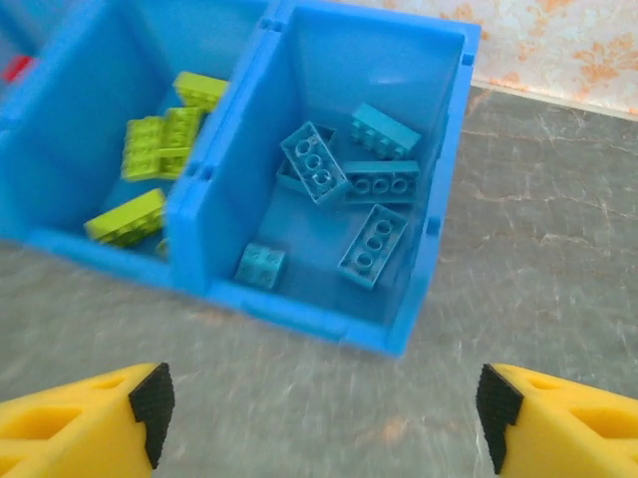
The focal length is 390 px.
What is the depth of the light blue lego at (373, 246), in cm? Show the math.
Actual span: about 3.2 cm
Edges: (356, 237), (390, 255)
Span in the image = sqrt((390 - 356)^2 + (255 - 237)^2) = 38 px
Depth = focal length * actual span / span in the image = 390 * 3.2 / 38 = 32.8 cm
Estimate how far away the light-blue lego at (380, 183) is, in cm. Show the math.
Actual span: about 3.6 cm
Edges: (380, 161), (380, 203)
Span in the image = 203 - 161 = 42 px
Depth = focal length * actual span / span in the image = 390 * 3.6 / 42 = 33.4 cm
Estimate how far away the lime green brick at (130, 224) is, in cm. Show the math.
Actual span: about 3.4 cm
Edges: (121, 205), (139, 241)
Span in the image = sqrt((139 - 121)^2 + (241 - 205)^2) = 40 px
Depth = focal length * actual span / span in the image = 390 * 3.4 / 40 = 33.1 cm
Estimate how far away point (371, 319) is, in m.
0.313
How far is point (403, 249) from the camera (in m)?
0.322
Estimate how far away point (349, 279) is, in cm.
32.5
